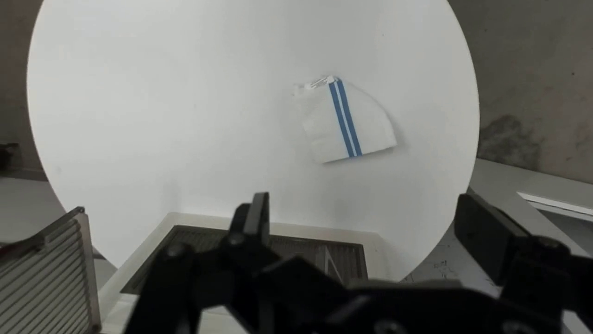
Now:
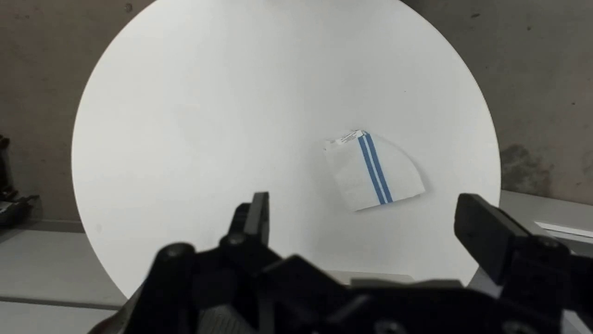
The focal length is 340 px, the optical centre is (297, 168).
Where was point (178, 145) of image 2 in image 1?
[138, 84]
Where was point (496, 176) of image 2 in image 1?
[473, 132]
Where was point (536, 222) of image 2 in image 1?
[520, 194]
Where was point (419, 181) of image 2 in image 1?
[390, 133]
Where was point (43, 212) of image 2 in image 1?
[22, 160]
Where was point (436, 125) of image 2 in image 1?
[413, 74]
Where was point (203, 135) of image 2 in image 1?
[165, 74]
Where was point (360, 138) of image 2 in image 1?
[331, 84]
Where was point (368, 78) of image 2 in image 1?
[342, 17]
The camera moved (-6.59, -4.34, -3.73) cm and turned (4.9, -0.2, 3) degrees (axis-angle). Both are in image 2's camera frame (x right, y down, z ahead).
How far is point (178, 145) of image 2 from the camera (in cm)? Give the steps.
Same point in image 1: (138, 84)
Lens distortion: small
With the camera's turn undone = (138, 84) rotated by (-4.9, 0.2, -3) degrees = (139, 123)
Shift in x = 139 − 178 = -39 px
Pixels from centre = 139 − 297 = -158 px
Depth = (focal length × move right − pixels from centre × move ahead) ÷ shift = (340 × (-6.59) − (-158) × (-3.73)) ÷ (-39) = (-2240.6 − 589.34) ÷ (-39) = -2829.94 ÷ (-39) = 72.6 cm
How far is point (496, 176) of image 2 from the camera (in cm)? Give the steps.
Same point in image 1: (473, 132)
Lens distortion: small
With the camera's turn undone = (473, 132) rotated by (-4.9, 0.2, -3) degrees = (472, 152)
Shift in x = 472 − 496 = -24 px
Pixels from centre = 472 − 297 = 175 px
Depth = (focal length × move right − pixels from centre × move ahead) ÷ shift = (340 × (-6.59) − 175 × (-3.73)) ÷ (-24) = (-2240.6 − (-652.75)) ÷ (-24) = -1587.85 ÷ (-24) = 66.2 cm
